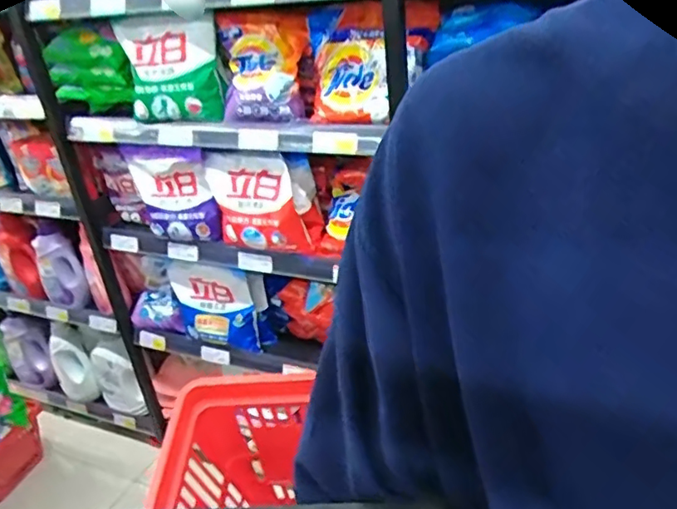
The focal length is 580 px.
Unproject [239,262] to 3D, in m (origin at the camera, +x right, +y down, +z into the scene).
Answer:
(-0.233, 0.019, 1.358)

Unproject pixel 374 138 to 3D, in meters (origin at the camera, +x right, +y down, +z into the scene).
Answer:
(0.068, -0.222, 1.104)

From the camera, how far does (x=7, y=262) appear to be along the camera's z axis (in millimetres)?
1773

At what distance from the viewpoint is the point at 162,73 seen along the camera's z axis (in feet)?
4.101

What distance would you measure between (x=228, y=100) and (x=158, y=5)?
0.721 ft

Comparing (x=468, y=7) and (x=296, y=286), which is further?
(x=296, y=286)

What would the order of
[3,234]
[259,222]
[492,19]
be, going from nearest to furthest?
[492,19] → [259,222] → [3,234]

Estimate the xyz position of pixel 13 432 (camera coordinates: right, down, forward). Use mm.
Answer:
(-986, 539, 1752)

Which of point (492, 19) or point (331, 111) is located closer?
point (492, 19)

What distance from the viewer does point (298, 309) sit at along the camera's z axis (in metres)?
1.561

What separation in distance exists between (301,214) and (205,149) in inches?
10.80

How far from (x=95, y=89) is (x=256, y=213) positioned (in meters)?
0.498

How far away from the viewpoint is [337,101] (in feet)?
3.688

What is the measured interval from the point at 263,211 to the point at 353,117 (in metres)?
0.290

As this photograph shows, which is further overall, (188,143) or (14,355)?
(14,355)

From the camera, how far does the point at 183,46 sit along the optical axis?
47.70 inches

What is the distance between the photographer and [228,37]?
1.166 meters

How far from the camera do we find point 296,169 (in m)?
1.190

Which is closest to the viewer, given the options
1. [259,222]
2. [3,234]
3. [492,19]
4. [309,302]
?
[492,19]

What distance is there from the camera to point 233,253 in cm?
137.8

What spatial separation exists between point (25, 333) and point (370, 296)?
195.3 centimetres

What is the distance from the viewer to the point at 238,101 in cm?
117.8

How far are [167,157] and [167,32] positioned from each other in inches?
10.55
